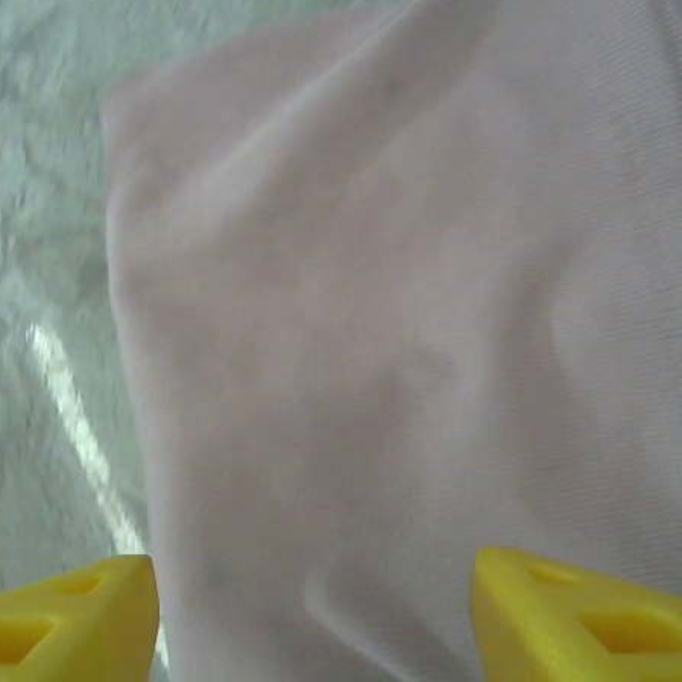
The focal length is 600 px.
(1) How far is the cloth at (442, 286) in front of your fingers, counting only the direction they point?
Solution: To be level with the cloth at (442, 286), the gripper must still advance 3.7 inches.
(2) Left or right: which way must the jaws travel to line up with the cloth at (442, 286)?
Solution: The lateral correction needed for the cloth at (442, 286) is to the right.
